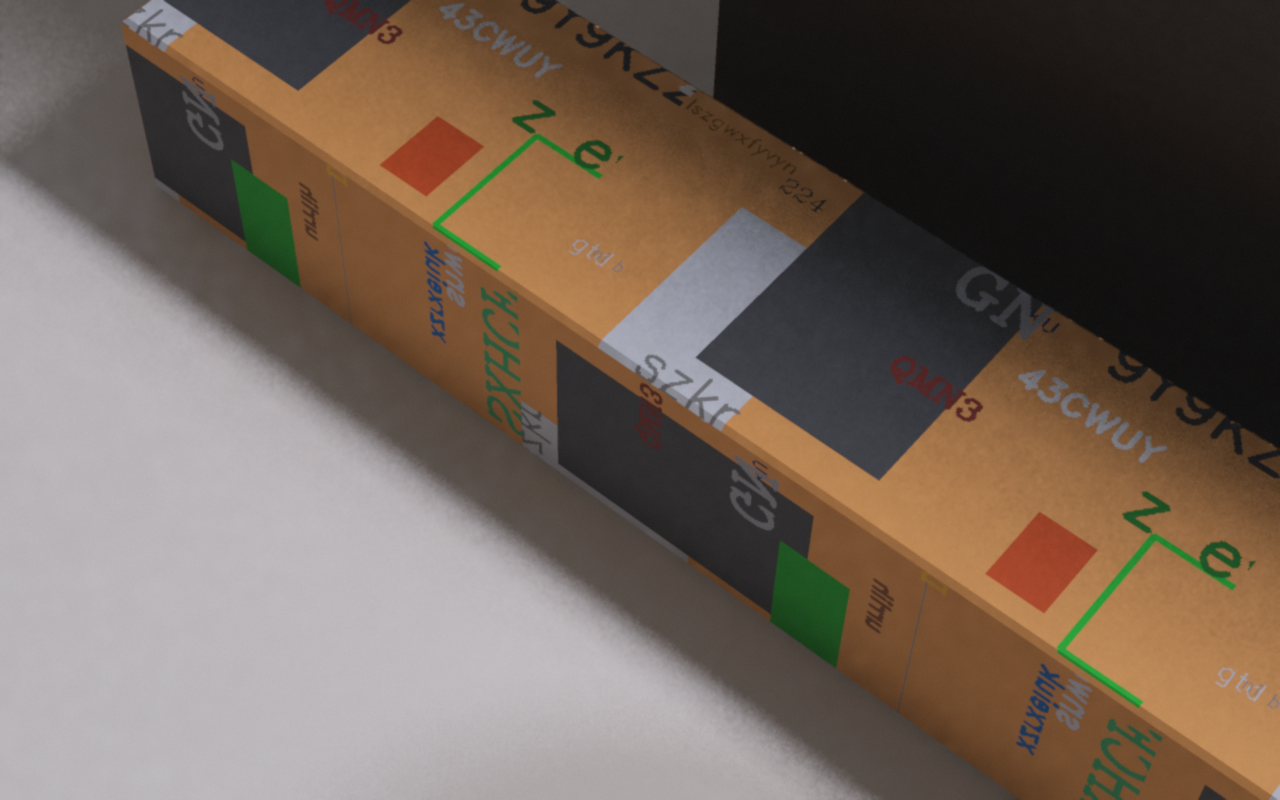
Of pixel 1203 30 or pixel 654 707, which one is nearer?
pixel 1203 30

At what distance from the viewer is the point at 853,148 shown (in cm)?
35.1

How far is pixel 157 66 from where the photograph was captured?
34.1cm

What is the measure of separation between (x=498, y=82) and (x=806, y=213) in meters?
0.05

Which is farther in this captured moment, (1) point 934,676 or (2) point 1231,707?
(1) point 934,676

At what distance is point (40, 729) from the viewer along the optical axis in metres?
0.32

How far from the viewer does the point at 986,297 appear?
31.3 centimetres

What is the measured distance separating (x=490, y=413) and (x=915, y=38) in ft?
0.26

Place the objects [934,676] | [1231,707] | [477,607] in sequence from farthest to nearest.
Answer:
[477,607] → [934,676] → [1231,707]

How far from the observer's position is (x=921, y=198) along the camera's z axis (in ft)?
1.15

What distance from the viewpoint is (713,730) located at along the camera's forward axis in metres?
0.32

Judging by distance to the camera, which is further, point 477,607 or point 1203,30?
point 477,607

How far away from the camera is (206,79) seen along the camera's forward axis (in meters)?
0.33

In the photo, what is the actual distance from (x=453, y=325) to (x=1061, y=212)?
0.09 metres

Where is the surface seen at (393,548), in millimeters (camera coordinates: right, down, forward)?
(-34, 20, 332)

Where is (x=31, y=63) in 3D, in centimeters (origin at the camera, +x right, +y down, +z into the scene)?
(-9.6, -5.3, 38.3)

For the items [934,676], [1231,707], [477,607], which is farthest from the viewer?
[477,607]

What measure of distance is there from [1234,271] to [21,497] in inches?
6.58

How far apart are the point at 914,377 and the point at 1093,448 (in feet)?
0.08

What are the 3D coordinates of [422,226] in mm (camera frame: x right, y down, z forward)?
(-29, -23, 319)

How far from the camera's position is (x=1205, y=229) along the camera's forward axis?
1.039 ft

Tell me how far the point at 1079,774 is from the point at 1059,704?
13 mm

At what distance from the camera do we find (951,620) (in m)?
0.29
